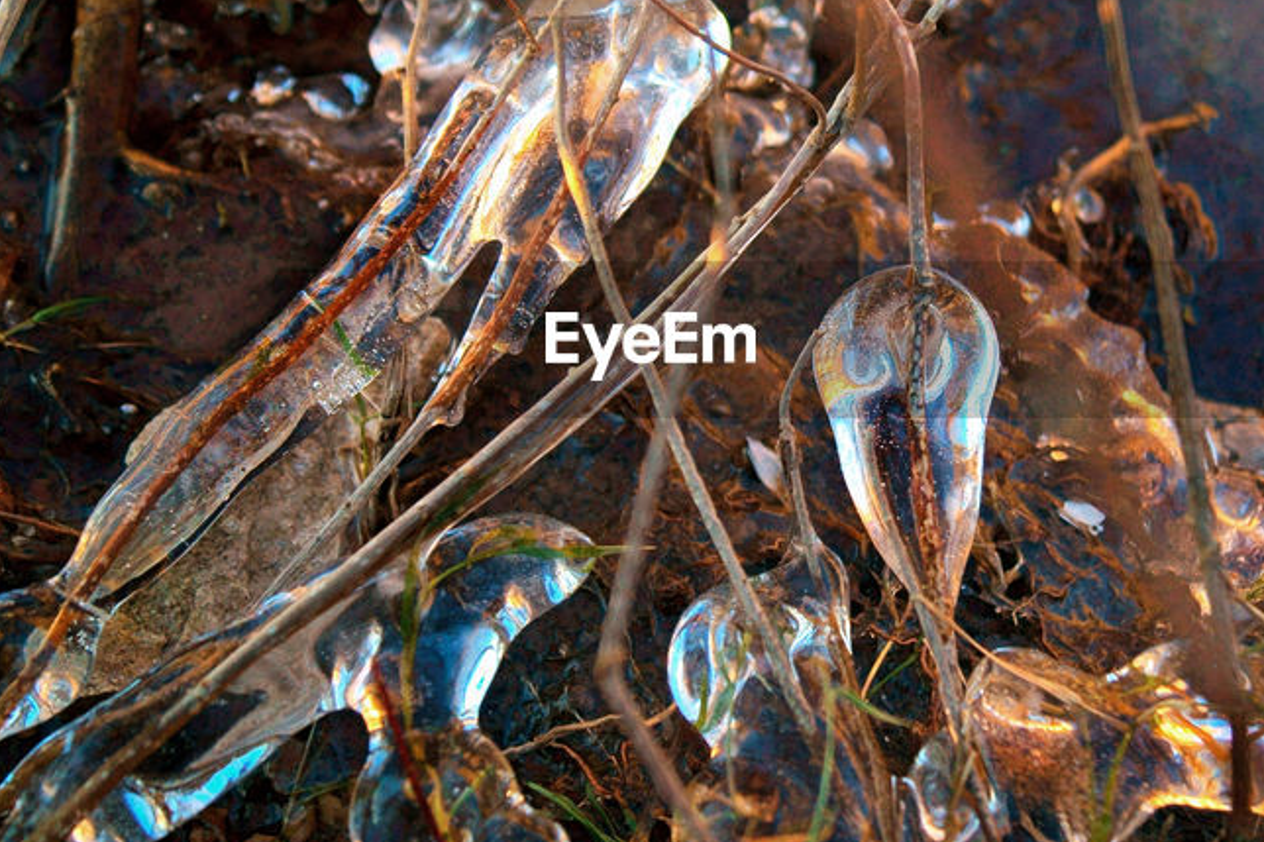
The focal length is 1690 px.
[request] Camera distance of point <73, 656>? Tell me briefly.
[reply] 9.5in, roughly.
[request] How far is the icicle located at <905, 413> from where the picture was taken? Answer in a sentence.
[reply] That's 9.8in.
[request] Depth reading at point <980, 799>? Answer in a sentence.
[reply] Its depth is about 8.9in.
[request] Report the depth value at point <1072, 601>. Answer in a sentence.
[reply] Point <1072, 601> sits about 10.6in away.
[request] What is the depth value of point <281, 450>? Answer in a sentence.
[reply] I'd estimate 10.5in.
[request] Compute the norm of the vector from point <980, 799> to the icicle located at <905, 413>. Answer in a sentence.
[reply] That's roughly 2.2in.
